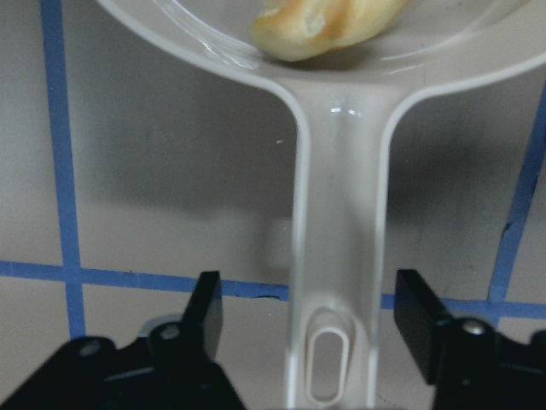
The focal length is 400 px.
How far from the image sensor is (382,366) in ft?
0.780

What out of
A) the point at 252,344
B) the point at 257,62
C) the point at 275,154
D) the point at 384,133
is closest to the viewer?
the point at 384,133

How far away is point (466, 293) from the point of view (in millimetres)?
223

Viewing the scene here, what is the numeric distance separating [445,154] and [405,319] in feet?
0.324

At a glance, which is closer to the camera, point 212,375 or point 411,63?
point 212,375

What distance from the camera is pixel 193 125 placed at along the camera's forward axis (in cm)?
19.8

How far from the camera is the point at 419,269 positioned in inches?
8.62

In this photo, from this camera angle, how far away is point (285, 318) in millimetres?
229

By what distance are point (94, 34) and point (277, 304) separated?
16.6cm

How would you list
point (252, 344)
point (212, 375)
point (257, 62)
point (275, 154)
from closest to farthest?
point (212, 375) < point (257, 62) < point (275, 154) < point (252, 344)

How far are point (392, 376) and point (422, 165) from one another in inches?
5.06

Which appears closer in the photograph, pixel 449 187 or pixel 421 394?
pixel 449 187

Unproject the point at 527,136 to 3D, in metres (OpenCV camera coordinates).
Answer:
(0.123, -0.033, 0.198)

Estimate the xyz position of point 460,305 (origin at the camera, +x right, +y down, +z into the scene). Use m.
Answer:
(0.102, 0.058, 0.225)

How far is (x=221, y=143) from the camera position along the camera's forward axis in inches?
7.90

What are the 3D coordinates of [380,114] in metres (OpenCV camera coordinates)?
(0.039, -0.035, 0.155)

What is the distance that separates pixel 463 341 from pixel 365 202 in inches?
2.59

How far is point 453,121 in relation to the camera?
7.73 inches

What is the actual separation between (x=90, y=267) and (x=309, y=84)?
15.7cm

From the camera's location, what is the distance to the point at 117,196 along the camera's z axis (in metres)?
0.210

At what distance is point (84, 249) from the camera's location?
219 mm

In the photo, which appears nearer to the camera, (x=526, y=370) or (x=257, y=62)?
(x=526, y=370)

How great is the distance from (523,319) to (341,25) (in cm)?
19.3
